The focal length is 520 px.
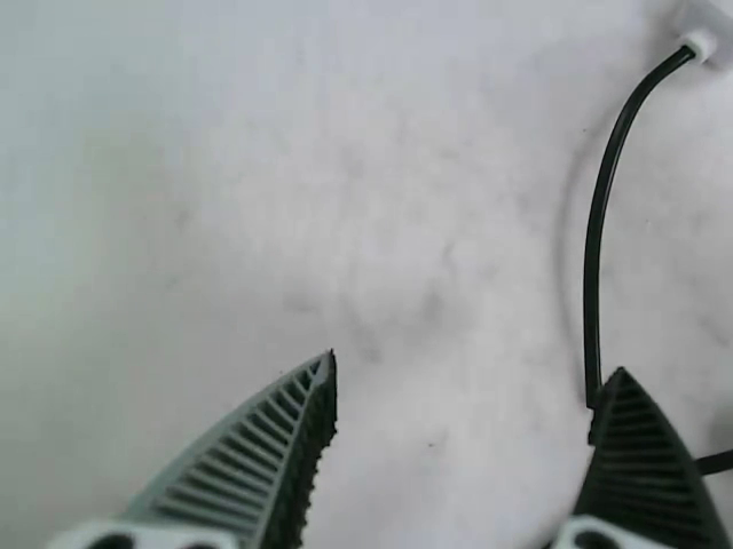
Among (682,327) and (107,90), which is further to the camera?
(107,90)

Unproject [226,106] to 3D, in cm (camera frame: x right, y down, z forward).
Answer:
(-4.3, -5.4, 17.3)

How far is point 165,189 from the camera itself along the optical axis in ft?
0.563

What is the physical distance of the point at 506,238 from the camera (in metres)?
0.157

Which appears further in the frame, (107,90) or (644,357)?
(107,90)

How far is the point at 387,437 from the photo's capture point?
152 mm

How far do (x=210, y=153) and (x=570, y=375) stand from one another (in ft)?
0.428

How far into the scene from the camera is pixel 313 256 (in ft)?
0.535

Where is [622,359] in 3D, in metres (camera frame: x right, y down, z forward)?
(0.075, 0.026, 0.147)

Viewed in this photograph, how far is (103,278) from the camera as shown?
170 mm

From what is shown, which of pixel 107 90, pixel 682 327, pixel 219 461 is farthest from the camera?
pixel 107 90

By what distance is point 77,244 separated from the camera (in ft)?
0.565

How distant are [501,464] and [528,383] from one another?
2.4cm

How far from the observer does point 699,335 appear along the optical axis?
146 mm

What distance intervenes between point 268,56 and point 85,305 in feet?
0.333

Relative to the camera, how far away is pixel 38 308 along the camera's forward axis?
170 millimetres

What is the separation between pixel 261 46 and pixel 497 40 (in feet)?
0.252

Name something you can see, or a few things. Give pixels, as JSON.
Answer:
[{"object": "black cable", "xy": [596, 229]}]
